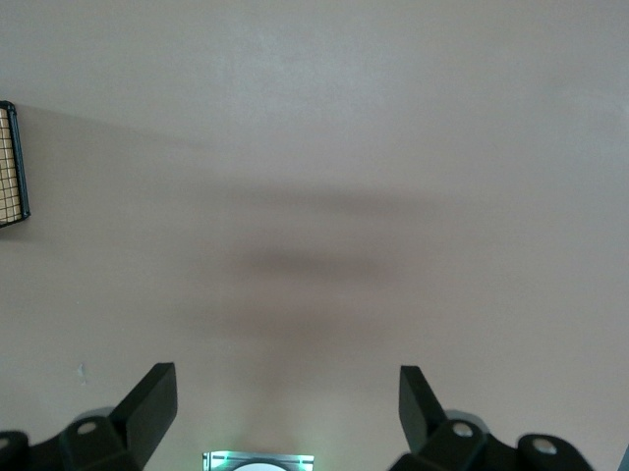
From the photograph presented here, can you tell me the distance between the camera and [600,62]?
0.51 m

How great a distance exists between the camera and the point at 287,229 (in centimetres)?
55.7

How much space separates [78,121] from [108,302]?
268 mm

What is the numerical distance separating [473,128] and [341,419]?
517 millimetres

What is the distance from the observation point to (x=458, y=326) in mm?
612

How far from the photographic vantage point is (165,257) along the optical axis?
56.4 cm

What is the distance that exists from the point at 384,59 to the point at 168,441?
2.313 ft

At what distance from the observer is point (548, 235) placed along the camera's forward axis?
574 millimetres

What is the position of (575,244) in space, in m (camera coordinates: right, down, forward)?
(0.397, 0.012, 0.579)

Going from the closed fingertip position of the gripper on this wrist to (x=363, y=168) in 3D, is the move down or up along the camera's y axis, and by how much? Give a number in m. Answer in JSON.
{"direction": "up", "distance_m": 0.157}

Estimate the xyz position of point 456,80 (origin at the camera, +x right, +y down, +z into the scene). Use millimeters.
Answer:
(187, -210, 507)

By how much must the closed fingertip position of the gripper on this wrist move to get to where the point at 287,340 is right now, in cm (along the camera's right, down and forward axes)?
(-3.6, 10.7, 44.6)

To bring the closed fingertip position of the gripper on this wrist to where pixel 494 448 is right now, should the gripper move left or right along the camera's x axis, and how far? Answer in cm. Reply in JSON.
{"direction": "right", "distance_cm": 6.0}

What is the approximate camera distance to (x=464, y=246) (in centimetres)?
57.4

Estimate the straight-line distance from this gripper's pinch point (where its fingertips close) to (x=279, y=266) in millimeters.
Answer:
412

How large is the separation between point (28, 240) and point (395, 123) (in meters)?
0.56

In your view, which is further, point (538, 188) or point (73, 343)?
point (73, 343)

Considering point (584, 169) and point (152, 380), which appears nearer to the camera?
point (152, 380)

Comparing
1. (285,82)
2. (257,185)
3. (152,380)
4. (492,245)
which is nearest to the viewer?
(152,380)

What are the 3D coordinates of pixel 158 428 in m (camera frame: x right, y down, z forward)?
(-0.055, 0.067, 0.132)

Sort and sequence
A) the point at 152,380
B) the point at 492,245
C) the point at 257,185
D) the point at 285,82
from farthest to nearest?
the point at 492,245 > the point at 257,185 > the point at 285,82 > the point at 152,380

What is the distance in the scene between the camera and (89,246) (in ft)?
1.82

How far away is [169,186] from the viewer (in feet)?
1.75

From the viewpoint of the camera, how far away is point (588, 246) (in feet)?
1.91

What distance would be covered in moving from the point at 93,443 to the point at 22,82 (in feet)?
1.86

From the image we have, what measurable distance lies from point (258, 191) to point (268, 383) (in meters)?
0.32
